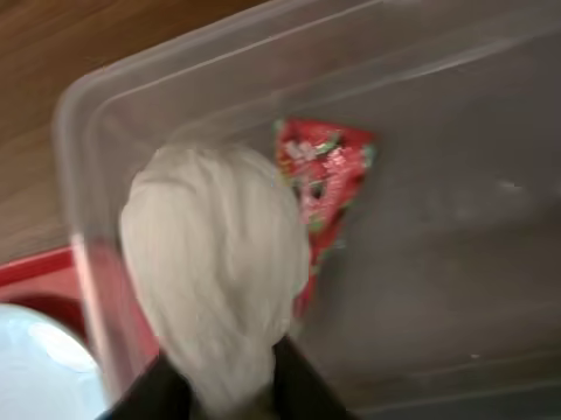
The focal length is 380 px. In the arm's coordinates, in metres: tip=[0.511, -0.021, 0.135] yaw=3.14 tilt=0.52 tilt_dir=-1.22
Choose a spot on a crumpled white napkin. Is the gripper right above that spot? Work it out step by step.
Crumpled white napkin: pixel (212, 268)
Going straight down, the gripper lands at: (229, 348)
Gap right in the picture: about 0.000 m
Gap up in the picture: about 0.021 m
Picture right, in the arm's axes = (cos(yaw), sin(yaw)) = (cos(3.14), sin(3.14)) = (-1.000, 0.002)
Picture up, in the arm's axes = (-sin(yaw), cos(yaw)) = (-0.002, -1.000)
Move = gap right * picture right + gap up * picture up = 0.000 * (-1.000, 0.002) + 0.021 * (-0.002, -1.000) = (0.000, -0.021) m
Goal = tip + move = (0.511, -0.021) + (0.000, -0.021) = (0.511, -0.042) m
Length of the move = sqrt(0.000^2 + (-0.021)^2) = 0.021 m
Lined up (within 0.02 m)? 0.021 >= 0.02, so no
